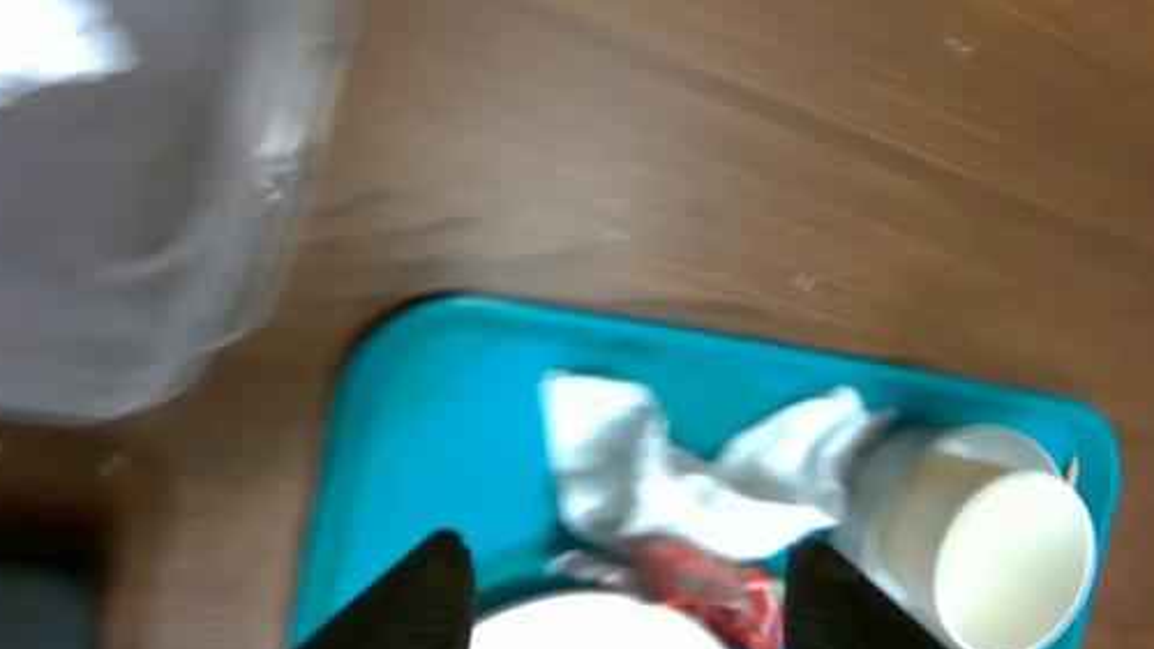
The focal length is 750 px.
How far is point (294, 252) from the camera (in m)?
0.280
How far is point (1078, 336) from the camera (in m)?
0.415
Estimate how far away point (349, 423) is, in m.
0.291
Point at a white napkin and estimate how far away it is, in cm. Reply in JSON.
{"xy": [746, 504], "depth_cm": 29.8}
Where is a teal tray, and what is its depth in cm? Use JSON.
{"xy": [437, 453], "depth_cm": 30.6}
